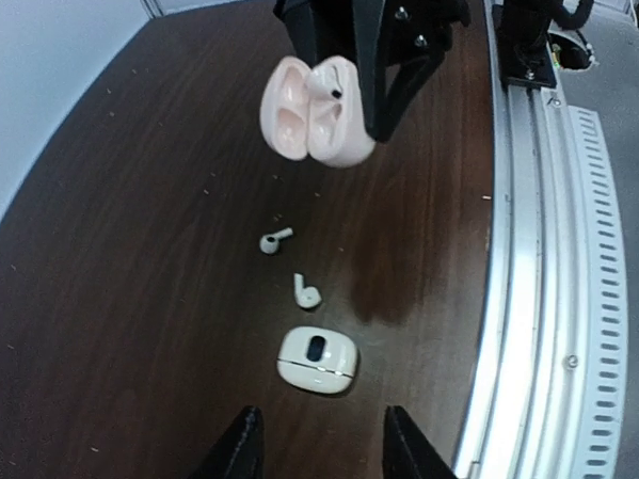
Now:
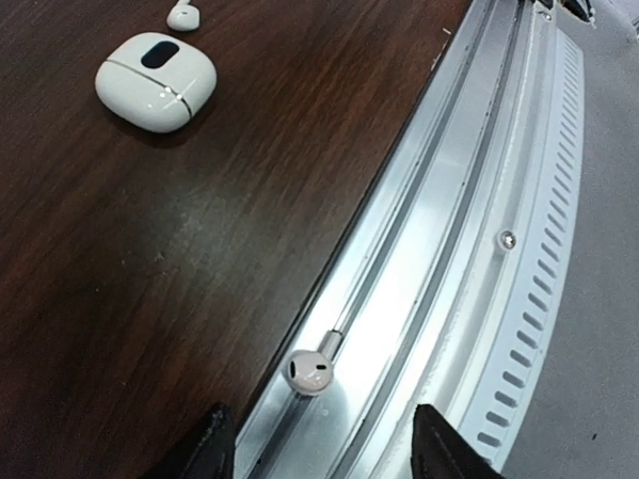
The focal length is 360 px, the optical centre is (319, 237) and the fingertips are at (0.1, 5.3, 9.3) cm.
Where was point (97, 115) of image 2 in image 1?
[287, 388]
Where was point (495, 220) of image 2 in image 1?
[561, 346]
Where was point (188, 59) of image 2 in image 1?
[335, 346]
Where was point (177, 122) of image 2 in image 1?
[344, 386]
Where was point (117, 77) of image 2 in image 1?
[296, 371]
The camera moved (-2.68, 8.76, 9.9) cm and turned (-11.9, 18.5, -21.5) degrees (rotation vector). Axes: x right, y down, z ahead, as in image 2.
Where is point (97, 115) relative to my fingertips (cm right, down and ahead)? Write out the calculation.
Match in image 1: (287, 388)
Lens distortion: too large to triangulate
Depth by eye ≈ 14.3 cm
Right of the camera ≈ -10.6 cm
Down from the camera ≈ -5.8 cm
Offset = (right, down, depth) - fingertips = (-10.6, -5.8, 14.3) - (0.1, 5.3, 9.3) = (-10.7, -11.1, 5.0) cm
Would the fingertips close on that exact spot? no
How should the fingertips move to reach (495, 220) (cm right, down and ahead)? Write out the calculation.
Match in image 1: (561, 346)
Lens distortion: too large to triangulate
Depth by eye ≈ 17.8 cm
Right of the camera ≈ 9.5 cm
Down from the camera ≈ -0.9 cm
Offset = (right, down, depth) - fingertips = (9.5, -0.9, 17.8) - (0.1, 5.3, 9.3) = (9.4, -6.2, 8.5) cm
Would the fingertips close on that exact spot? no
